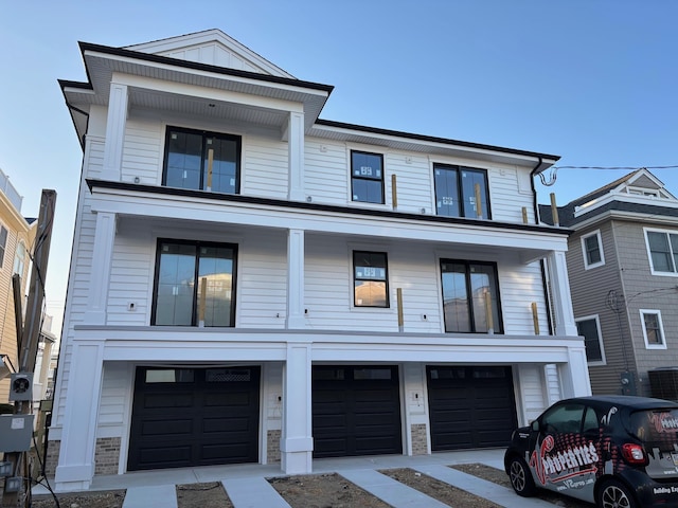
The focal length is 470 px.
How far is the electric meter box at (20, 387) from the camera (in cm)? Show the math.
Edges: (21, 372), (21, 401)
Real size ≈ 35.3 cm
Size in pixels = 401 - 372 = 29 px
Depth = focal length × real size / size in pixels = 470 × 35.3 / 29 = 572.1 cm
